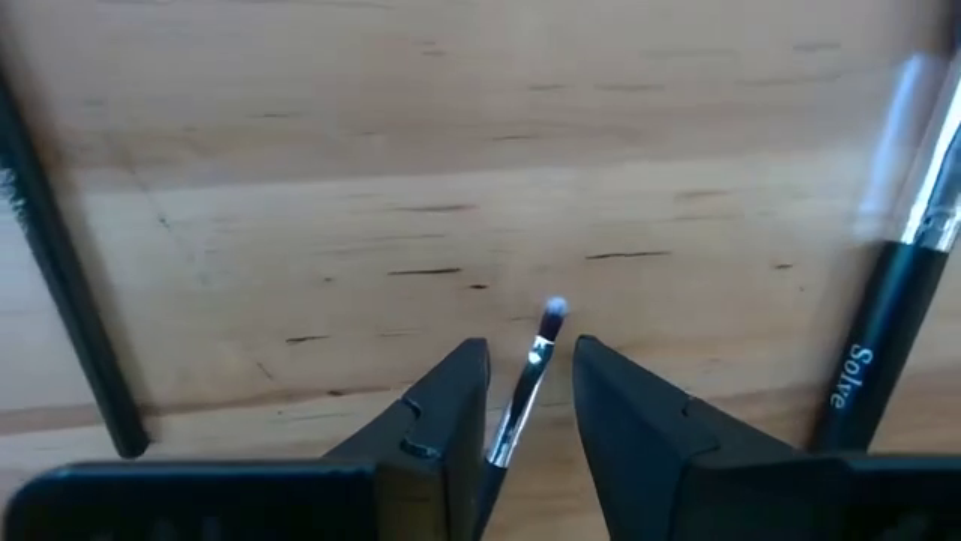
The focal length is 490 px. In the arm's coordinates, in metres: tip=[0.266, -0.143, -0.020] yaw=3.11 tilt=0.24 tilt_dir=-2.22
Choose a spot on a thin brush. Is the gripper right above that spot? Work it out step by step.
Thin brush: at (556, 310)
Where the gripper would land: (538, 353)
Offset right in the picture ≈ 0.003 m
Offset up in the picture ≈ 0.010 m
Picture right, in the arm's axes = (cos(yaw), sin(yaw)) = (cos(3.11), sin(3.11)) = (-1.000, 0.032)
Picture up, in the arm's axes = (-sin(yaw), cos(yaw)) = (-0.032, -1.000)
Move = offset right × picture right + offset up × picture up = 0.003 × (-1.000, 0.032) + 0.010 × (-0.032, -1.000) = (-0.003, -0.010) m
Target = tip + move = (0.266, -0.143) + (-0.003, -0.010) = (0.263, -0.153) m
Length of the move = √((-0.003)² + (-0.010)²) = 0.010 m
Lined up (within 0.02 m)? 0.010 < 0.02, so yes
